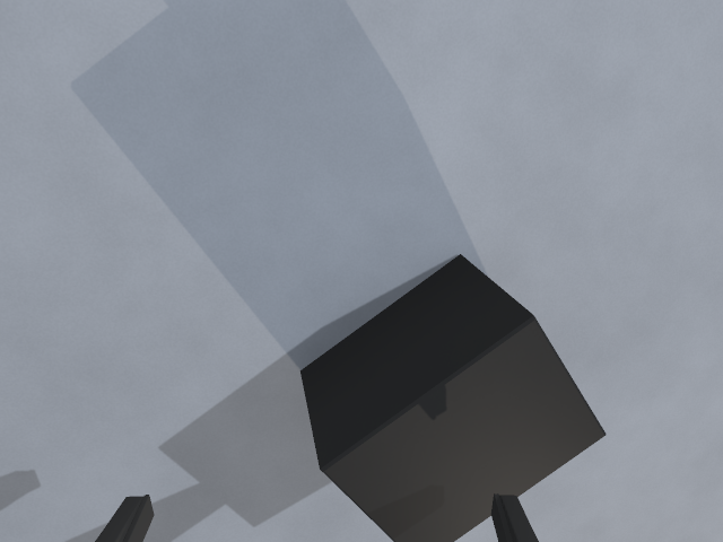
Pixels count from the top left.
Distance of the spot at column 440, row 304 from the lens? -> 16.7 centimeters.
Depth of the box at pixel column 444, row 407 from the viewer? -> 14.1 centimeters.
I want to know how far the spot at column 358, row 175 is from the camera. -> 16.7 centimeters.
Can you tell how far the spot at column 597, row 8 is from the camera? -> 16.4 centimeters.
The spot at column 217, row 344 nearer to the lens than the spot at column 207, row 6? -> Nope.
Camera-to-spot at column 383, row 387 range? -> 15.1 centimeters.
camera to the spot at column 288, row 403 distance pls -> 19.1 centimeters.
